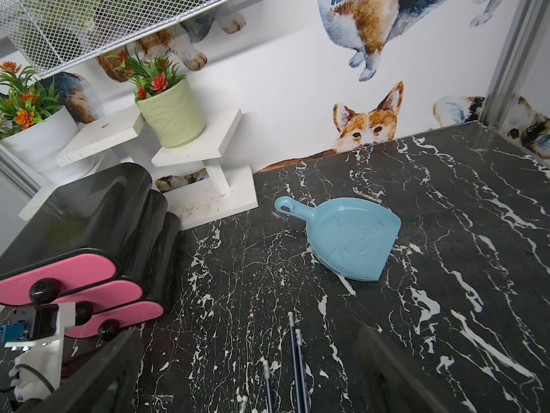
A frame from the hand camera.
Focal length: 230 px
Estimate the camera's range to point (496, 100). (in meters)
Approximately 0.535 meters.

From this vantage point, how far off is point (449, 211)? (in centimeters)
I'd estimate 40.2 centimeters.

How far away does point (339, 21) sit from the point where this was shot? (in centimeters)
I'd estimate 45.1 centimeters.

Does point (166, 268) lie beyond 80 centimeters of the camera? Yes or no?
no

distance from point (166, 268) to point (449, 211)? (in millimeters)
Around 470 millimeters, point to point.

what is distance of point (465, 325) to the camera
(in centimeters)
About 29.1 centimeters from the camera.

